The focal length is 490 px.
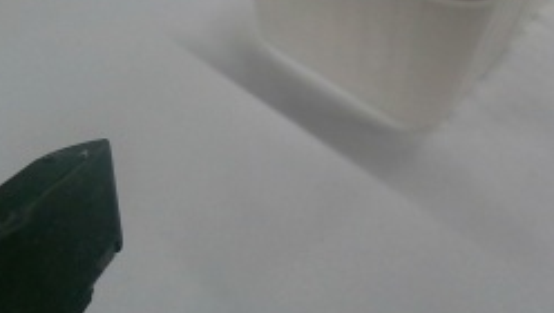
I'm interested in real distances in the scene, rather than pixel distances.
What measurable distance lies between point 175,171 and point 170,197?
0.63 inches

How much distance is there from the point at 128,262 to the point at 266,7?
15.1 centimetres

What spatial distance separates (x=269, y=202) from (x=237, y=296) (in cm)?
4.7

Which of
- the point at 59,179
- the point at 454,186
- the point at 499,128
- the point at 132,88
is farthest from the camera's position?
the point at 132,88

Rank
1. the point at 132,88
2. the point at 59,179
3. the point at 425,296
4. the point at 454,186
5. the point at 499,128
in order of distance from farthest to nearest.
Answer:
the point at 132,88, the point at 499,128, the point at 454,186, the point at 425,296, the point at 59,179

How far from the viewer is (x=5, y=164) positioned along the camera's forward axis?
25.8 cm

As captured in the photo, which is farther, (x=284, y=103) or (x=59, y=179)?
(x=284, y=103)

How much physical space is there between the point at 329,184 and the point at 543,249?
105 mm

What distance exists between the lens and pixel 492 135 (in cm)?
26.0

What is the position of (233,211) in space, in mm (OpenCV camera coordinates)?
(-20, 26, 236)

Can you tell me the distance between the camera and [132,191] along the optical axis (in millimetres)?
246

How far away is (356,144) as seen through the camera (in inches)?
10.14

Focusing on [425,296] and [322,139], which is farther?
[322,139]

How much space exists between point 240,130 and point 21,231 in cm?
20.3

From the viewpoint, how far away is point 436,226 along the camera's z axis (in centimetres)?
22.8

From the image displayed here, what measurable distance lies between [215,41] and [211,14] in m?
0.028

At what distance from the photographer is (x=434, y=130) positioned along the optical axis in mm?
262

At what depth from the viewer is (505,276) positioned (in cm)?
21.3

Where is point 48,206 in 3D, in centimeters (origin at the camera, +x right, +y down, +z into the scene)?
(-3.1, 0.7, 7.0)

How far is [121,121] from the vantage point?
273 millimetres

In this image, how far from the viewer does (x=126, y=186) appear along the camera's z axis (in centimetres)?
24.7

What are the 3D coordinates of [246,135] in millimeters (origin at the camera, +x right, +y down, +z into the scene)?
(-16, -12, 264)

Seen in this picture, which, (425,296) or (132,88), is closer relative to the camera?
(425,296)
